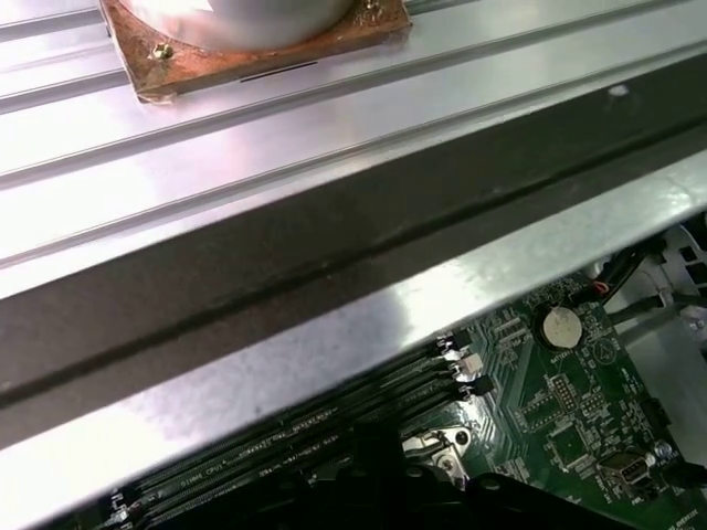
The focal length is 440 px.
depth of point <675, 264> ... 9.5 inches
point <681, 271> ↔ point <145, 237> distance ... 11.1 inches
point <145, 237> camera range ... 8.1 inches
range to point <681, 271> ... 9.4 inches
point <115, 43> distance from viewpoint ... 8.6 inches
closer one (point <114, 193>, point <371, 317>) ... Point <371, 317>
